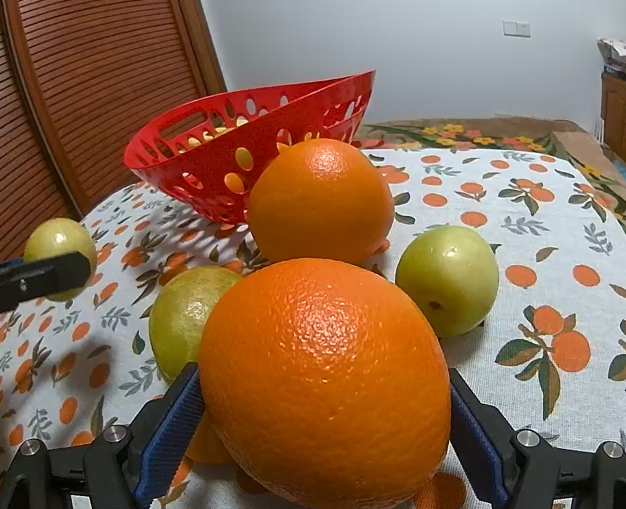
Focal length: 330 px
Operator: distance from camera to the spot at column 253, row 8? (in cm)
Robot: 174.1
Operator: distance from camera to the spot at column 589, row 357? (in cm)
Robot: 11.8
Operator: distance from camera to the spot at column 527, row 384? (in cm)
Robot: 12.0
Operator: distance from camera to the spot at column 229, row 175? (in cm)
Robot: 21.8
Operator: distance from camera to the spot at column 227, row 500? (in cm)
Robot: 10.9
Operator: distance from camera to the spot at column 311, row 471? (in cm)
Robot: 6.8
